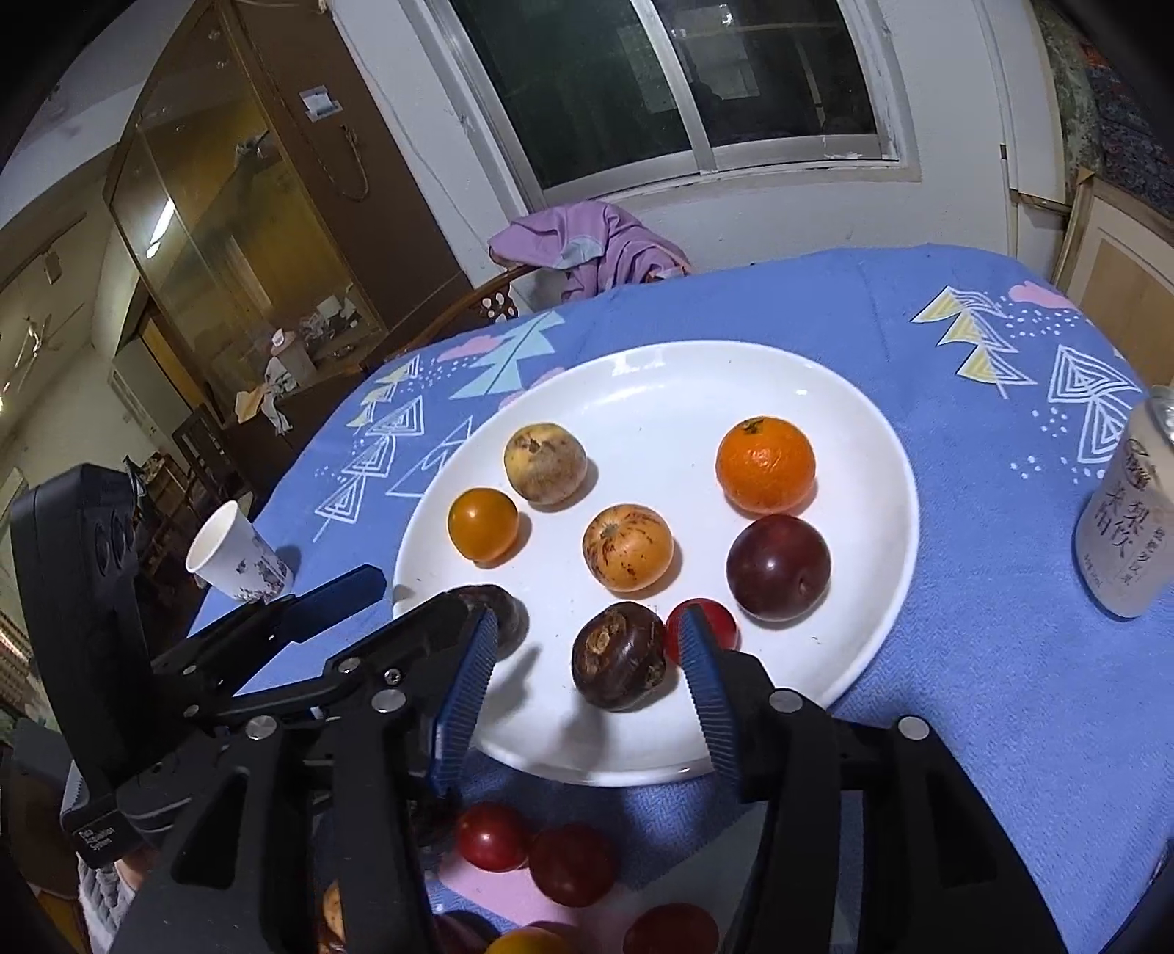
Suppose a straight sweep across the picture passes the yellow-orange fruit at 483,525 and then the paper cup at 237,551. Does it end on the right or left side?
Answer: left
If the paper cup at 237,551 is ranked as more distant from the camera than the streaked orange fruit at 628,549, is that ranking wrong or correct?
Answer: correct
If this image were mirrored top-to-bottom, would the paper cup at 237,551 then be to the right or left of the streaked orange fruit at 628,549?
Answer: left
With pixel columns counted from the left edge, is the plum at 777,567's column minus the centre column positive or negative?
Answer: positive
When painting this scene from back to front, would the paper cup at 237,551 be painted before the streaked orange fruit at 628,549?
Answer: yes
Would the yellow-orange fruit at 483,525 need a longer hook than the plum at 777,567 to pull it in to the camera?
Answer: yes
